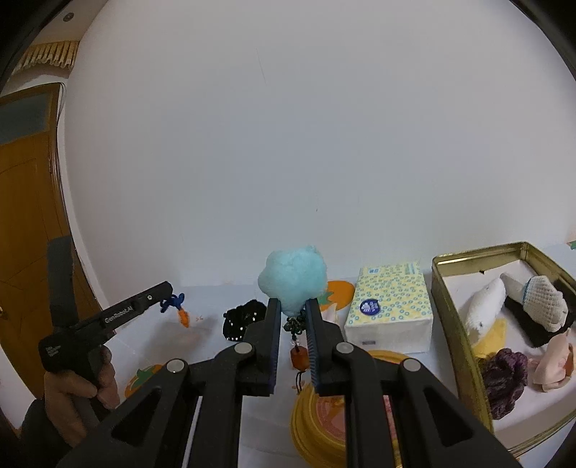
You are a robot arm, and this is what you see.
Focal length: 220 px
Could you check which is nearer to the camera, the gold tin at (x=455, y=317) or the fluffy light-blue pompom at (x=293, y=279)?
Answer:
The closer one is the fluffy light-blue pompom.
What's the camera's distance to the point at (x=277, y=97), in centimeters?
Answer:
The camera is 29.3 centimeters from the point at (x=277, y=97).
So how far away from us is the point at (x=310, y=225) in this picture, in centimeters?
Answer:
The point at (x=310, y=225) sits about 36.7 centimeters away.
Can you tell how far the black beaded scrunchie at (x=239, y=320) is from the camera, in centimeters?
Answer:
The black beaded scrunchie at (x=239, y=320) sits about 28.0 centimeters away.
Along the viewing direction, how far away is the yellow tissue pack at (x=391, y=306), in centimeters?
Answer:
Looks like 19.0 centimeters.
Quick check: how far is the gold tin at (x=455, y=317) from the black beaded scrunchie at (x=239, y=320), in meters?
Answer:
Just about 0.255 meters.
